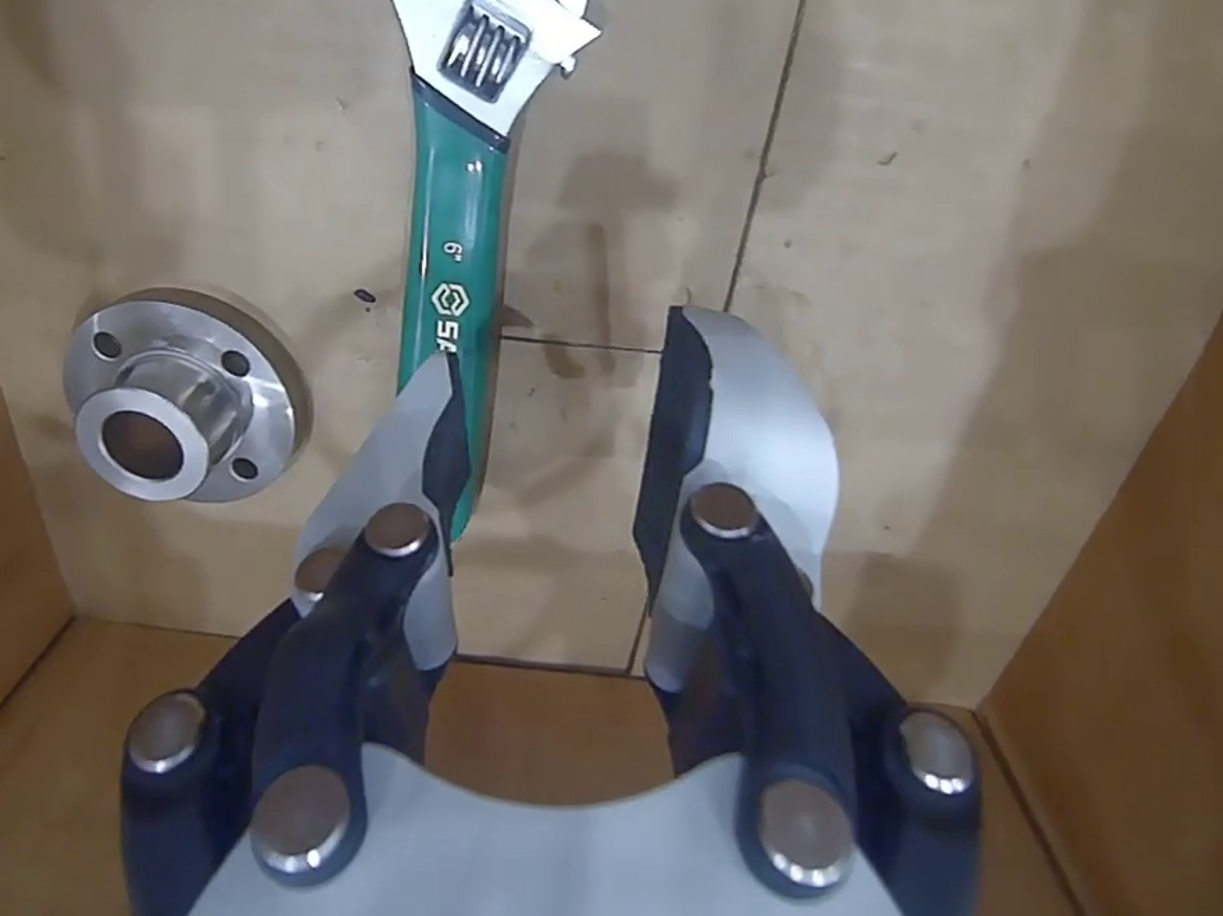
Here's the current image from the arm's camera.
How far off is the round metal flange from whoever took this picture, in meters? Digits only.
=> 0.143
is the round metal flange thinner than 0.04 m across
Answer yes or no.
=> No
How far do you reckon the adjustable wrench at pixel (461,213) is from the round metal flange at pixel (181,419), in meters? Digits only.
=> 0.076
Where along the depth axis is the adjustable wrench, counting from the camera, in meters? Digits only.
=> 0.133
